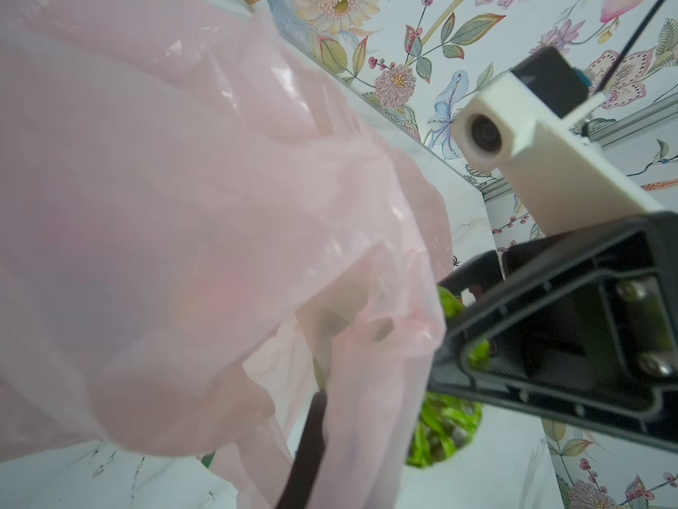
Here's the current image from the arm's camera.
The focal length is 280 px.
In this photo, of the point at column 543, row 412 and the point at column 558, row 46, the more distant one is the point at column 558, row 46.
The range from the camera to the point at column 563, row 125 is 0.114 m.
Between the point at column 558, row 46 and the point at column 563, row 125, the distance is 0.605 m.
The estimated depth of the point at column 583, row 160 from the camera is 0.111 m.
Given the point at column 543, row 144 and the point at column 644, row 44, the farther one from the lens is the point at column 644, row 44.
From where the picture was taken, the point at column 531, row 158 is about 0.124 m away.
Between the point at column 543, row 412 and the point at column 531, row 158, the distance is 0.092 m.
